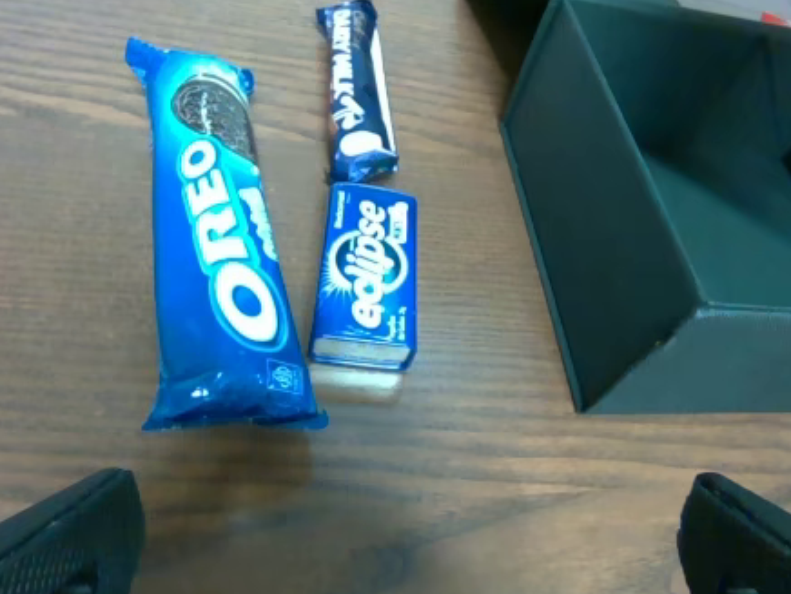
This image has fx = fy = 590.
[request] Checking: how far is the blue Oreo pack seen at (234, 376) from my camera right now (cm)?
[reply] 18
[request] Give the horizontal offset in the image from the fingertips to the blue Oreo pack seen at (234, 376). Give it in cm.
[reply] left 5
